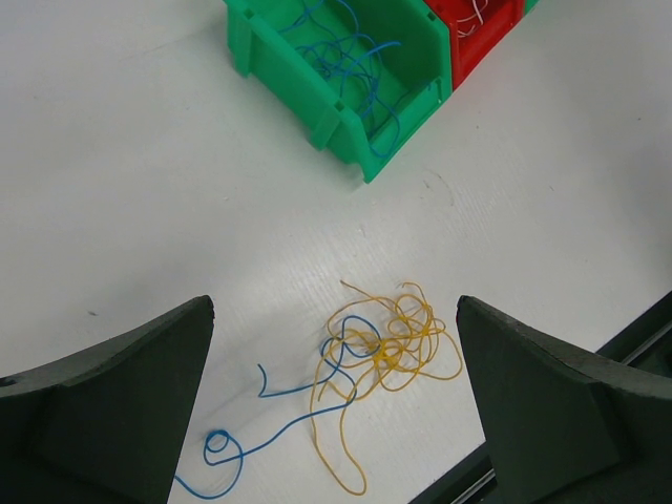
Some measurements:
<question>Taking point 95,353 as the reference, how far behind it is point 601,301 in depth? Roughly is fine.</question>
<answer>~34 centimeters</answer>
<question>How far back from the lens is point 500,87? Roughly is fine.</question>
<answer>~42 centimeters</answer>
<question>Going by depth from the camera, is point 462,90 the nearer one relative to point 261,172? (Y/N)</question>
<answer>N</answer>
